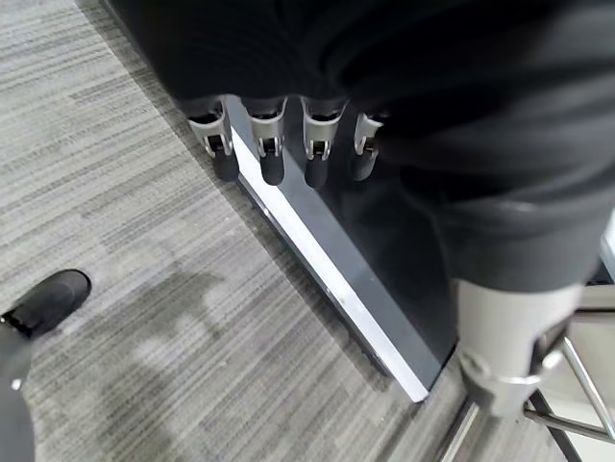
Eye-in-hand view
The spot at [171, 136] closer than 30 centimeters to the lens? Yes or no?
No
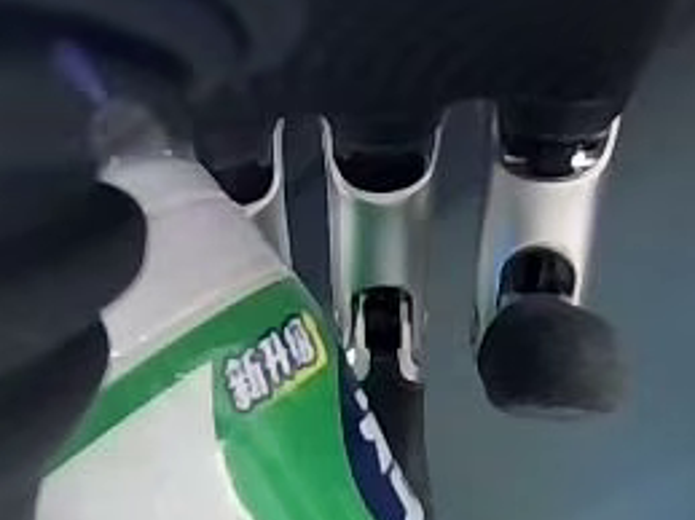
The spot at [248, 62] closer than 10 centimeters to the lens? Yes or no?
Yes
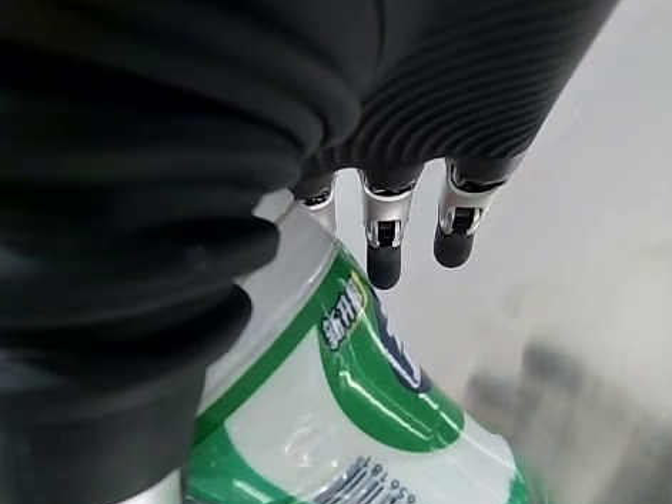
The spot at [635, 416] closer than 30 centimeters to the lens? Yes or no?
Yes
